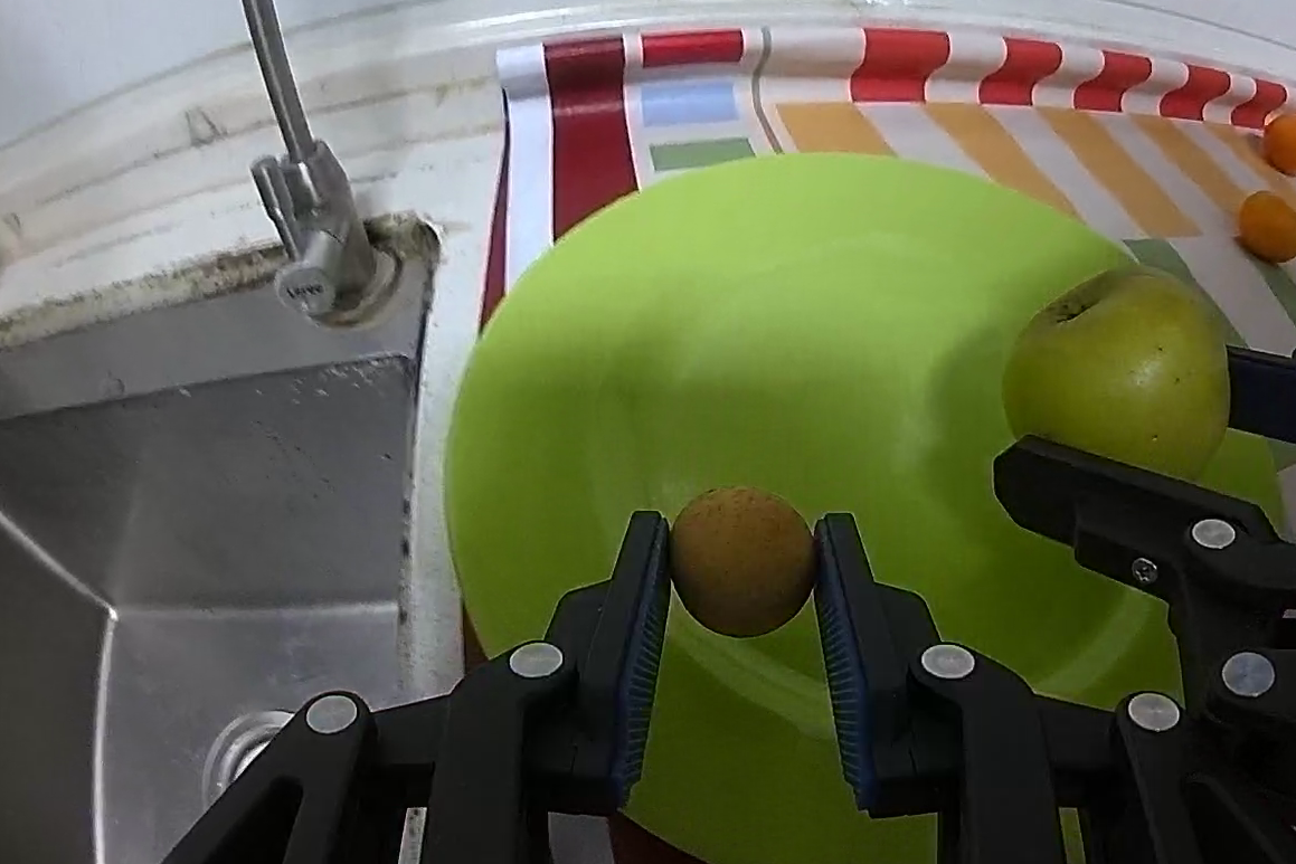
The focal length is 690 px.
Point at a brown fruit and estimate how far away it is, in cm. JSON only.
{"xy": [743, 560], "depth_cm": 10.8}
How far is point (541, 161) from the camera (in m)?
0.259
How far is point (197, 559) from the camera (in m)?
0.268
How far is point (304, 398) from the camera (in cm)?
20.5
